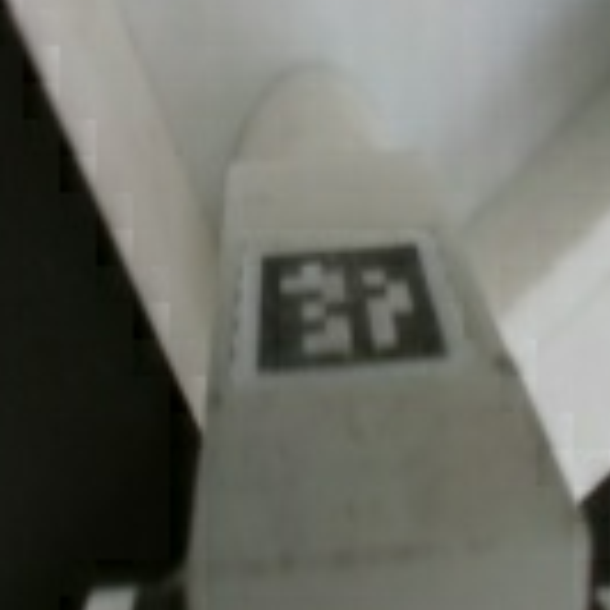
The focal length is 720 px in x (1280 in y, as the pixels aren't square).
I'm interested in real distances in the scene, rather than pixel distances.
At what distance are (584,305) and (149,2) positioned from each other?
85 mm

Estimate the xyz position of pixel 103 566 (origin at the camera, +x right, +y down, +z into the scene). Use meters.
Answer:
(-0.045, 0.032, 0.163)

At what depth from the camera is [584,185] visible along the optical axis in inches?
5.14

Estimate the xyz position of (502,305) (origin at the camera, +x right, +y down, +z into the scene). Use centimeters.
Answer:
(3.5, 0.0, 12.7)

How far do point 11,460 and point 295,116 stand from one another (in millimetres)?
75

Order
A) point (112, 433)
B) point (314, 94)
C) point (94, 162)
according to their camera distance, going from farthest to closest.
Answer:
point (112, 433) > point (314, 94) > point (94, 162)

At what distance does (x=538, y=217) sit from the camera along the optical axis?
0.441 feet

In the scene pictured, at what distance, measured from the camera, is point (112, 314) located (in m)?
0.149

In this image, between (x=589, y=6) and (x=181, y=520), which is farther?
(x=181, y=520)

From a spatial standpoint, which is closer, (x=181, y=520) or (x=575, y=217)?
(x=575, y=217)

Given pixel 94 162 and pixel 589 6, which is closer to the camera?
pixel 94 162

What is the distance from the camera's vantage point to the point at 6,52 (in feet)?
0.446

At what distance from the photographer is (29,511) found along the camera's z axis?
159mm

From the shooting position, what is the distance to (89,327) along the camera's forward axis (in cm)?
15.0

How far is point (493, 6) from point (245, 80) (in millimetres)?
48

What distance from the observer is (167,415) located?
15.5 cm

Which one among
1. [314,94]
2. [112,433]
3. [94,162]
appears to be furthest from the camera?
[112,433]

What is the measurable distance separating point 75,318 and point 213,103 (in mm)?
38

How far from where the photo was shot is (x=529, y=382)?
0.129 m

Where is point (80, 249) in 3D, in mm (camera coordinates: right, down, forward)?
(-45, -6, 146)

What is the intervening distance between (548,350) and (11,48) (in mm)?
103

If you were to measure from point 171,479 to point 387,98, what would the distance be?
65mm

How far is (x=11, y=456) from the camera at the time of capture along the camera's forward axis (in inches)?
6.13
